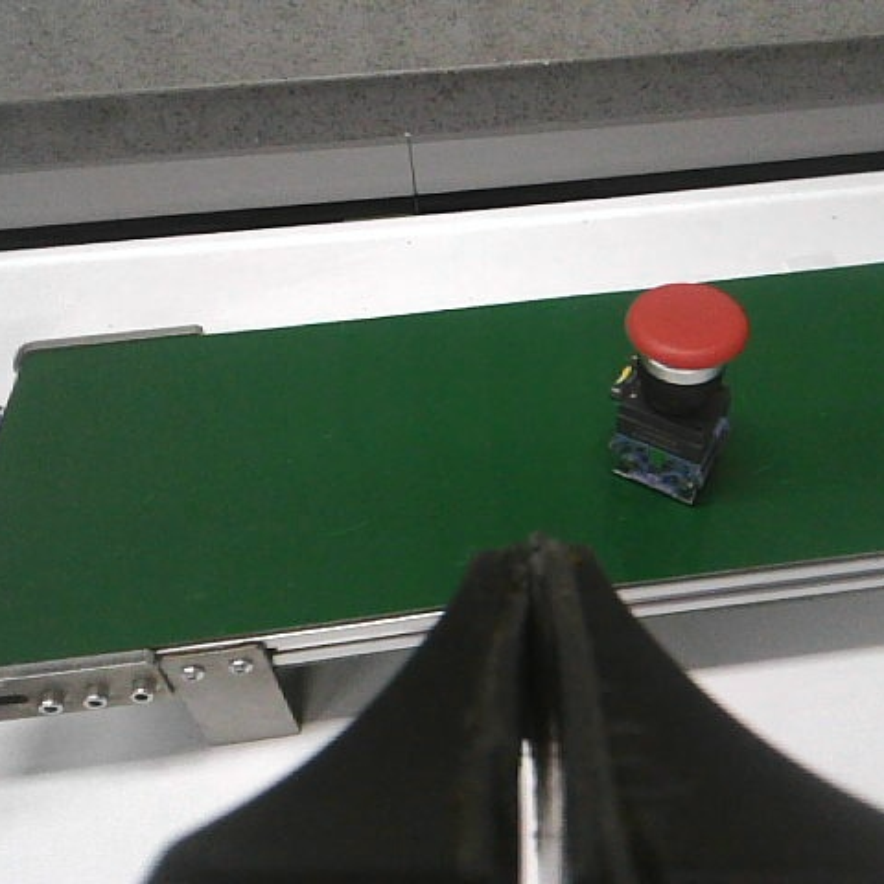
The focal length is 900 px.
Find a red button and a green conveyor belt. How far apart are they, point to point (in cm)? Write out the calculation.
Red button: at (680, 323), depth ≈ 29.0 cm
Green conveyor belt: at (218, 487), depth ≈ 33.7 cm
Difference in the image plane ≈ 17.4 cm
Depth difference = 33.7 − 29.0 = 4.7 cm
Total distance = √(difference in the image plane² + depth difference²) = √(17.4² + 4.7²) = 18.0 cm
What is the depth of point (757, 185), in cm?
57.4
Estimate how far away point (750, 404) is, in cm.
35.9
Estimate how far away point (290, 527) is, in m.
0.32
